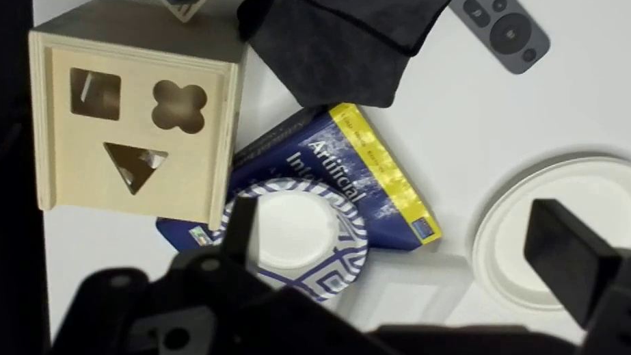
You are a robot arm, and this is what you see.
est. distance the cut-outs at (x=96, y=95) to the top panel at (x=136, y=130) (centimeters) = 5.6
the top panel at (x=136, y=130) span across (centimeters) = 12.9
